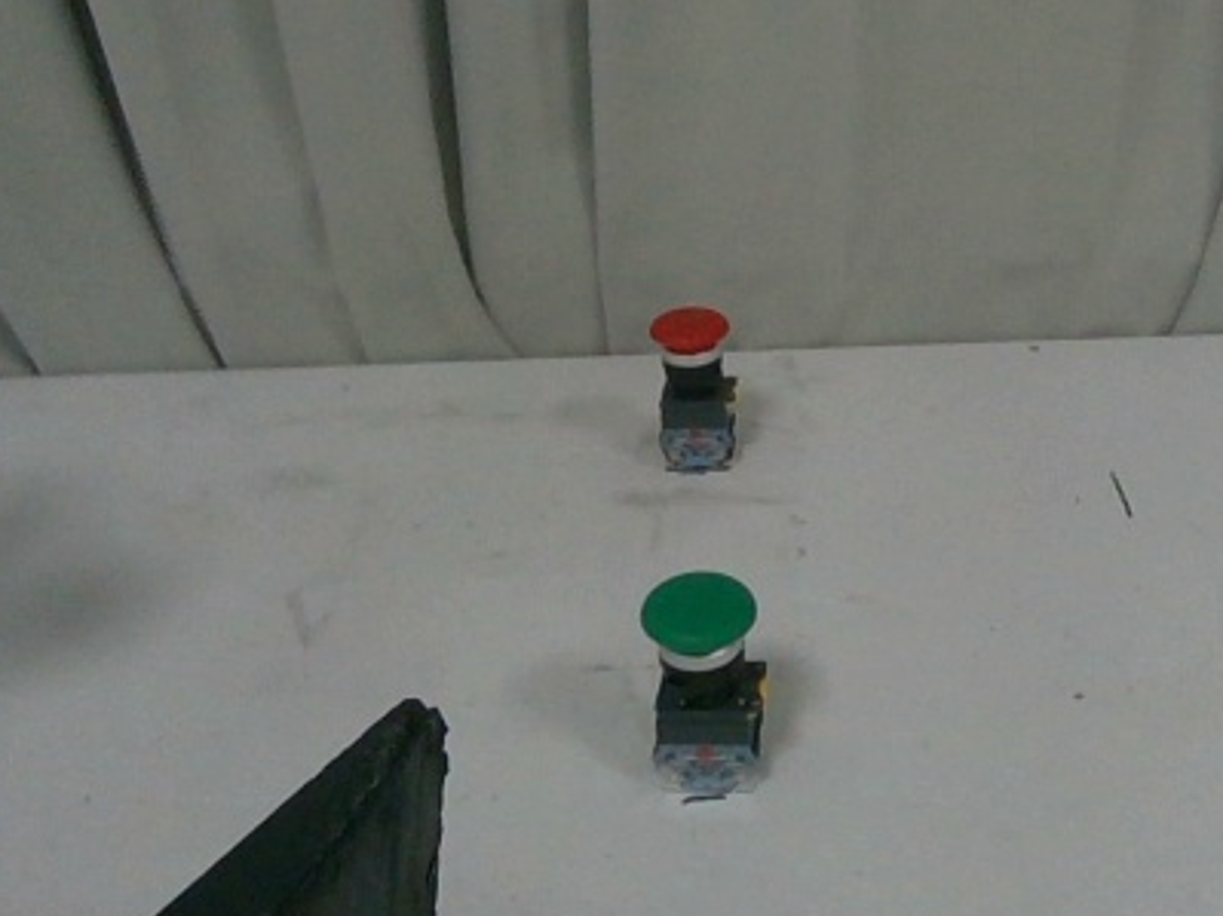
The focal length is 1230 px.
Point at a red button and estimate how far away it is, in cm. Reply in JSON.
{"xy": [688, 332], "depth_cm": 58.3}
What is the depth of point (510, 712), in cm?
47.5
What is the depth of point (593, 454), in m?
0.633
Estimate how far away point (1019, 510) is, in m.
0.582
